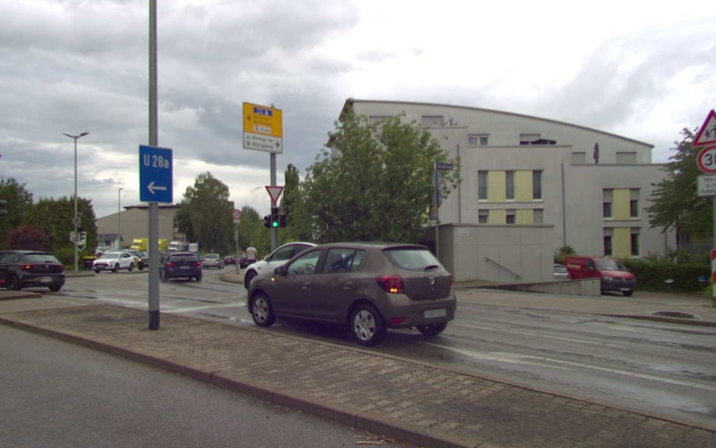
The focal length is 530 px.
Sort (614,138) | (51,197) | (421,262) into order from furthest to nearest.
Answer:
(51,197), (614,138), (421,262)

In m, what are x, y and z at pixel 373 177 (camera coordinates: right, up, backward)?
(0.56, 1.72, -20.67)

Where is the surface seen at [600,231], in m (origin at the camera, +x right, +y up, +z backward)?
(17.44, -0.55, -40.68)

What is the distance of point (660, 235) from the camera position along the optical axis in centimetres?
4132

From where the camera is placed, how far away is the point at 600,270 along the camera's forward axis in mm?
29777

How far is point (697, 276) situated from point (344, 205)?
1080 inches

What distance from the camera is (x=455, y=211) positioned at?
1545 inches

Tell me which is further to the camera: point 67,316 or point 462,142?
point 462,142

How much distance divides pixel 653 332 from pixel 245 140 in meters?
15.5

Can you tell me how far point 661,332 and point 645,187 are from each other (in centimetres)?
3585

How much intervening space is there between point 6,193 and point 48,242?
14013 mm

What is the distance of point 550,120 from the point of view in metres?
42.9

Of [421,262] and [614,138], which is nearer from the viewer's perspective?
[421,262]

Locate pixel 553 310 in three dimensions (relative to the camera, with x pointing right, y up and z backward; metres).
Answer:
(4.29, -1.87, -12.30)

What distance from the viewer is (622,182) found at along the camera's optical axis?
41.1 m

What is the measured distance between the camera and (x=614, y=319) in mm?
10951

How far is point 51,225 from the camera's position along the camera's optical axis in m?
53.6

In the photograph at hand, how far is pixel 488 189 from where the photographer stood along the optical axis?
39787 mm

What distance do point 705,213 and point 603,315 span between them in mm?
25745

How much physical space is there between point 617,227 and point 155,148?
129 feet

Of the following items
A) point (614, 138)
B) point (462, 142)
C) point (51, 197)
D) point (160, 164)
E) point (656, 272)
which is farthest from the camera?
point (51, 197)

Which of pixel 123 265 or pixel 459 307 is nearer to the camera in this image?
pixel 459 307

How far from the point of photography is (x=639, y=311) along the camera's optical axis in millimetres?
11891
